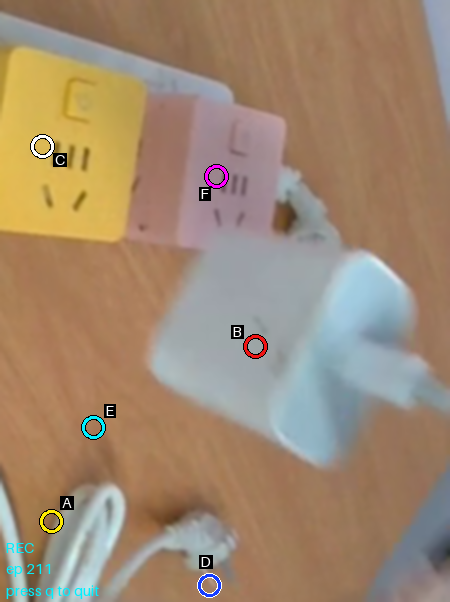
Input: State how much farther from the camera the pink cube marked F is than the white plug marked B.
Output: 14.6cm.
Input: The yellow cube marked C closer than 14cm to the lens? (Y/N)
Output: N.
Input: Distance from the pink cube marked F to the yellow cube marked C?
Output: 8.6cm.
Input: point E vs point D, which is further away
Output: Point D.
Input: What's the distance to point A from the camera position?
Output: 42.7cm.
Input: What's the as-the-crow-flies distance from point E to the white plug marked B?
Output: 26.2cm.
